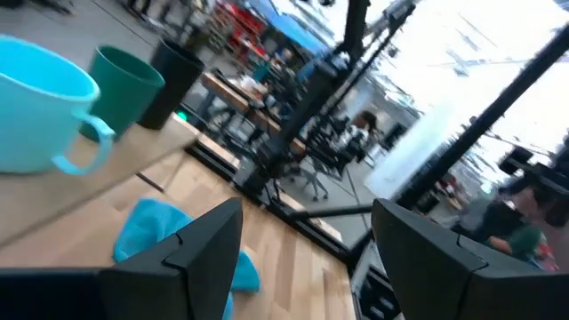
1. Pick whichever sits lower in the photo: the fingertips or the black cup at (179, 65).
the fingertips
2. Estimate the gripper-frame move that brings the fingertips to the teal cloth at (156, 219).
22.8 centimetres left; 19.8 centimetres down; 32.2 centimetres forward
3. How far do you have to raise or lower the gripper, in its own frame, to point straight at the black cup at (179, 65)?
4.6 centimetres up
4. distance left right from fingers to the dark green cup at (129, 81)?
18.6 centimetres left
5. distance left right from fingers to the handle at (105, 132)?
16.7 centimetres left
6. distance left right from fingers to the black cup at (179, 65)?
16.8 centimetres left
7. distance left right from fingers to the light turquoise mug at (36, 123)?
20.6 centimetres left
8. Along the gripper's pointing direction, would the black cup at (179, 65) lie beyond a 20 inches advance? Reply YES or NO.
NO
